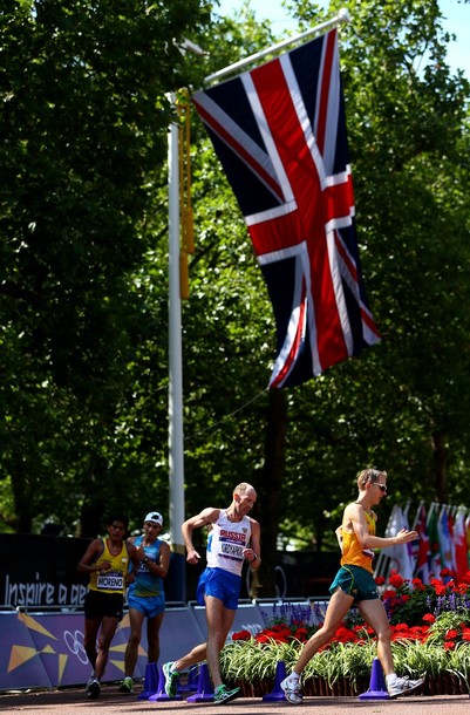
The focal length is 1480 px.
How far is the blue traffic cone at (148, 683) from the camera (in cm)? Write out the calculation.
Opposite edges: (155, 662), (145, 700)
True span ≈ 35.4 cm
Span in pixels = √((155 - 145)² + (700 - 662)²) = 39 px
Distance from the camera = focal length × true span / span in pixels = 1480 × 35.4 / 39 = 1343.4 cm
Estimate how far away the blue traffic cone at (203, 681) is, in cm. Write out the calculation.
Opposite edges: (201, 664), (201, 702)
True span ≈ 32.9 cm
Span in pixels = 702 - 664 = 38 px
Distance from the camera = focal length × true span / span in pixels = 1480 × 32.9 / 38 = 1281.4 cm
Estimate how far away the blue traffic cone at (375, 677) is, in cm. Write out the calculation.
Opposite edges: (375, 658), (375, 700)
True span ≈ 34.9 cm
Span in pixels = 700 - 658 = 42 px
Distance from the camera = focal length × true span / span in pixels = 1480 × 34.9 / 42 = 1229.8 cm
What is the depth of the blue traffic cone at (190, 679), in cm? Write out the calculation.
Opposite edges: (193, 666), (193, 692)
True span ≈ 25.3 cm
Span in pixels = 692 - 666 = 26 px
Distance from the camera = focal length × true span / span in pixels = 1480 × 25.3 / 26 = 1440.2 cm
